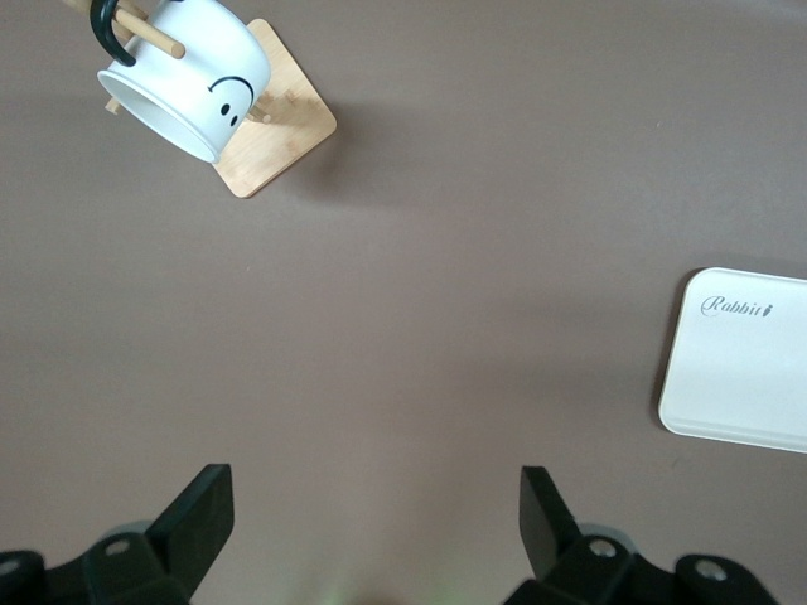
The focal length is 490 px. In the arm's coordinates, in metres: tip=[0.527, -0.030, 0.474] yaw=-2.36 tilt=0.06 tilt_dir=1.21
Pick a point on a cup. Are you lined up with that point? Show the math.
Cup: at (191, 80)
Going straight down, the gripper lands at: (419, 314)
Gap right in the image: about -0.145 m
Gap up in the image: about 0.200 m
Image right, in the arm's axes = (cos(yaw), sin(yaw)) = (cos(-2.36), sin(-2.36)) = (-0.710, -0.704)
Image up, in the arm's axes = (-sin(yaw), cos(yaw)) = (0.704, -0.710)
Move = gap right * image right + gap up * image up = -0.145 * (-0.710, -0.704) + 0.200 * (0.704, -0.710) = (0.244, -0.040) m
Goal = tip + move = (0.527, -0.030) + (0.244, -0.040) = (0.771, -0.070) m
Distance to move = sqrt(0.244^2 + (-0.040)^2) = 0.247 m
Lined up (within 0.02 m)? 0.247 >= 0.02, so no
